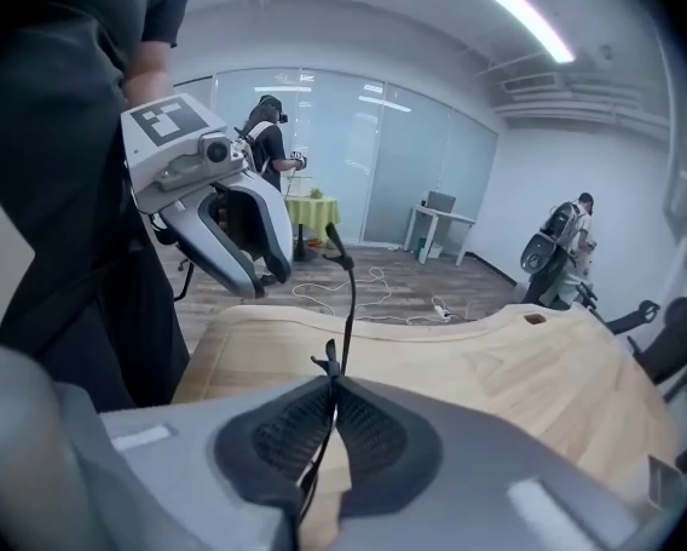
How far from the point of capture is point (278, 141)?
1018 mm

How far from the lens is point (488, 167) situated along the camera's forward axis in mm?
2655

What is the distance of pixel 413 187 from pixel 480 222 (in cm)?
171.1

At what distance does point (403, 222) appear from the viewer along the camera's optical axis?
9.833 ft

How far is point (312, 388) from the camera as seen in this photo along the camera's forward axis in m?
0.092

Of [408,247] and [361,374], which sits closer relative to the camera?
[361,374]

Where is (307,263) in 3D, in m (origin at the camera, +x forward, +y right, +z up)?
(2.199, -0.436, 0.151)

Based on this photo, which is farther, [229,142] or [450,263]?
[450,263]

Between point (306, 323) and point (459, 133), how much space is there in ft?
12.317

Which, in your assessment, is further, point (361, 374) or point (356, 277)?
point (356, 277)

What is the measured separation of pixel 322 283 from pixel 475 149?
11.512ft

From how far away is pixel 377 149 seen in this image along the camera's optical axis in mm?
2385

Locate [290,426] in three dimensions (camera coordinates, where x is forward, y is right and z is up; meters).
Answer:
(0.061, -0.022, -0.064)

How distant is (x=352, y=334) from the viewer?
0.249 metres

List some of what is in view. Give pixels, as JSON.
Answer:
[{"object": "glasses", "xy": [351, 303]}]

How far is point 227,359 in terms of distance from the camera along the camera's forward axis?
0.180 meters

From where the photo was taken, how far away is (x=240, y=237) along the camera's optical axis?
171 mm

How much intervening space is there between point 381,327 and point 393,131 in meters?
3.048
